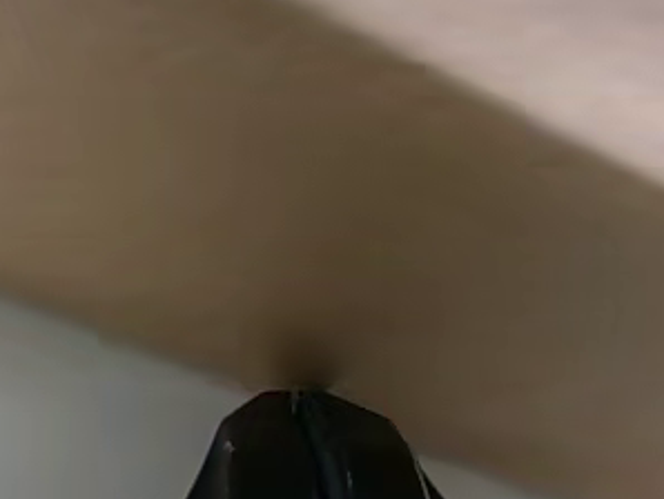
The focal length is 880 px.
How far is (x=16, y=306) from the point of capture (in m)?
0.092

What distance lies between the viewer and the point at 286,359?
3.49 inches

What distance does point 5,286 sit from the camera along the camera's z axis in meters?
0.089

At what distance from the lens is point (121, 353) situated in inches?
3.70
